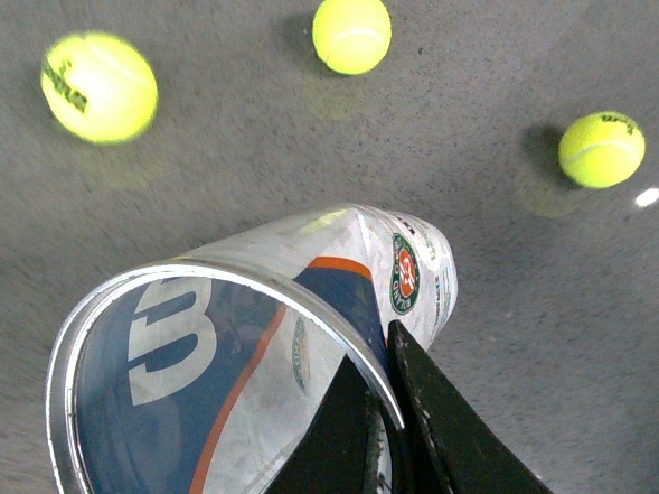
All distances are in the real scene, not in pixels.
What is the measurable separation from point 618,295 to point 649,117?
0.776ft

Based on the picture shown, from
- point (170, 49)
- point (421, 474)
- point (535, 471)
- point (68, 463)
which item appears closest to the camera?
point (421, 474)

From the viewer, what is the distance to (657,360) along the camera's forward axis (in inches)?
14.63

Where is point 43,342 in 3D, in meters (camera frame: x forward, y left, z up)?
(0.268, 0.172, -0.057)

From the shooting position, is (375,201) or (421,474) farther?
(375,201)

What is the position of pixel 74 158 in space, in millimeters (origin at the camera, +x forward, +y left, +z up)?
(314, 179, 62)

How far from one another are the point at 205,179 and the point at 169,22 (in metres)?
0.153

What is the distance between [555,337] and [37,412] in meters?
0.362

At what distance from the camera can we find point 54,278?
0.283 meters

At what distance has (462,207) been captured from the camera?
1.238 feet

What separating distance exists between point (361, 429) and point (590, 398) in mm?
351

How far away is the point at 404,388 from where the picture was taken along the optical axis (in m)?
0.077

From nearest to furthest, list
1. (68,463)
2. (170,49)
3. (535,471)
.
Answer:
1. (68,463)
2. (535,471)
3. (170,49)

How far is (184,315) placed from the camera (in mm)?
121

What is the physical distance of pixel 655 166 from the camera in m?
0.460

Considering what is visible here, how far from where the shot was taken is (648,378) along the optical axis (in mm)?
363

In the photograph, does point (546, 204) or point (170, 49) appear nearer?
point (170, 49)

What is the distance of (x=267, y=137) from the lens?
0.358 metres

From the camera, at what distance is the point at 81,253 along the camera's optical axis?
292 mm

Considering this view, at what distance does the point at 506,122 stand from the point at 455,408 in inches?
16.33

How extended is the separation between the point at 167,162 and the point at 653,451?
430mm

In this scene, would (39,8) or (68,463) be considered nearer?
(68,463)

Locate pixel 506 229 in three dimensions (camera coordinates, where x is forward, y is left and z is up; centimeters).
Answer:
(38.1, -15.2, 1.5)
